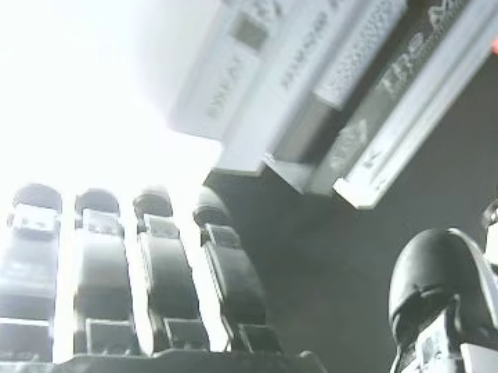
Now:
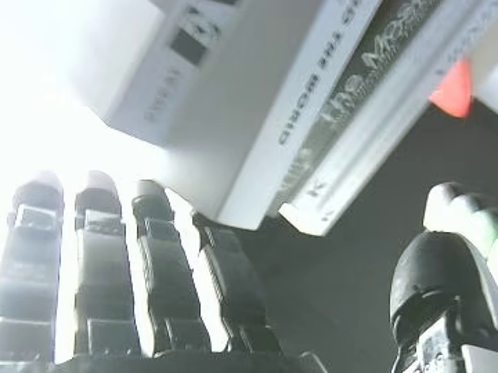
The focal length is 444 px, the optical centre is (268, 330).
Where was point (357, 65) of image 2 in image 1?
[423, 21]
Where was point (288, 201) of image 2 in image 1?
[343, 175]
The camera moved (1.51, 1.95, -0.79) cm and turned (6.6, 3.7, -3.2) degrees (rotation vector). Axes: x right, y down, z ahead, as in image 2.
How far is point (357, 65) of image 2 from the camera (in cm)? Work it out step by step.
Same point in image 1: (423, 21)
Lens distortion: too large to triangulate
Depth by eye: about 18.7 cm
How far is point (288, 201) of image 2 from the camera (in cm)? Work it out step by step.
Same point in image 1: (343, 175)
Lens distortion: small
With the camera's turn undone = (343, 175) rotated by (-6.6, -3.7, 3.2) degrees = (319, 235)
Disparity in y = 235 - 201 = 34 px
Pixels from centre = 235 - 330 = -95 px
Depth = (focal length * move down - pixels from centre * move ahead) / disparity = (444 * 1.95 - (-95) * (-0.79)) / 34 = (865.8 - 75.05) / 34 = 790.75 / 34 = 23.3 cm
